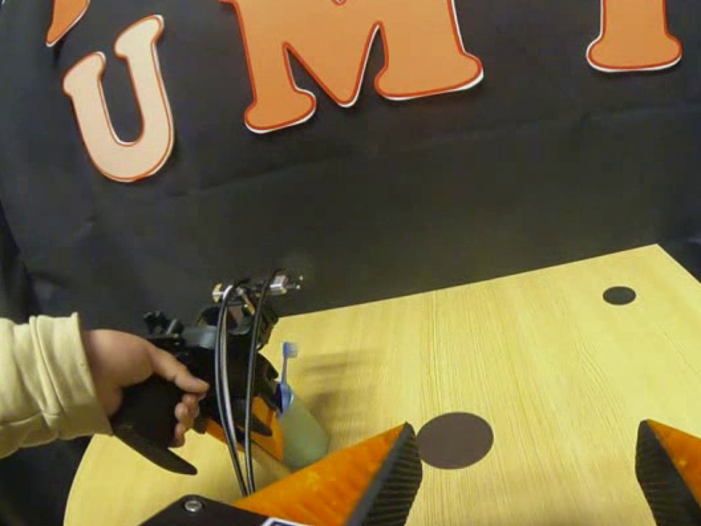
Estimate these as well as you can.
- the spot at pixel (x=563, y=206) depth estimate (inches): 23.9
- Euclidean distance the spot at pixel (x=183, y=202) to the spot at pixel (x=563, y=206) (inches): 25.8
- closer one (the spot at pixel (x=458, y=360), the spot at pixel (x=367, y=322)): spot at pixel (x=458, y=360)
